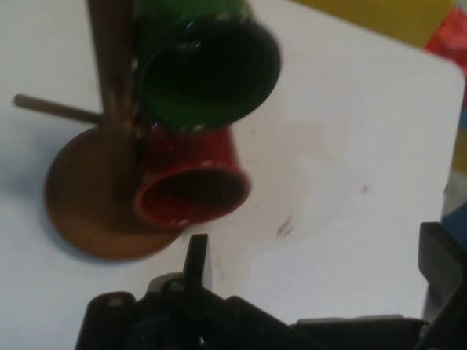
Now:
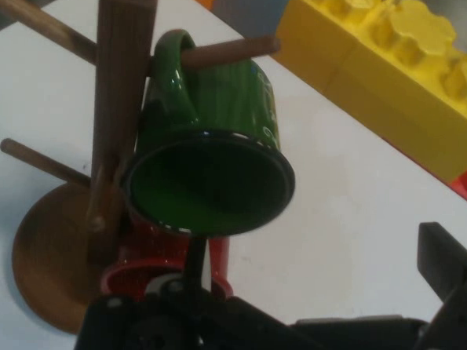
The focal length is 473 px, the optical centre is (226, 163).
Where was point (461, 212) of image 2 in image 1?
[431, 76]
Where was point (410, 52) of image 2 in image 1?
out of view
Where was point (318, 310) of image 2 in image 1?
[325, 192]
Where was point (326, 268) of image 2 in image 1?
[324, 156]
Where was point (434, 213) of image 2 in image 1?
[408, 83]
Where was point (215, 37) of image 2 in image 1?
out of view
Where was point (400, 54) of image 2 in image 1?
out of view
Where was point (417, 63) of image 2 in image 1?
out of view
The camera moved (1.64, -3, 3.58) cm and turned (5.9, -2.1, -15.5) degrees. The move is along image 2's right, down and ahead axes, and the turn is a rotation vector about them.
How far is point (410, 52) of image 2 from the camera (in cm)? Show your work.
Match in image 1: out of view, so can't triangulate
Estimated depth ≈ 85.2 cm
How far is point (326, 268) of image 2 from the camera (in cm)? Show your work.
Match in image 1: (324, 156)
Lens distortion: small
With the camera's turn undone = (324, 156) rotated by (-5.9, 2.1, 15.5) degrees = (334, 234)
Parallax in y = 234 − 268 = -34 px
Pixels from centre = 234 − 163 = 71 px
Depth = (focal length × move down − pixels from centre × move ahead) / parallax = (473 × (-3) − 71 × 3.58) / (-34) = (-1419 − 254.18) / (-34) = -1673.18 / (-34) = 49.2 cm
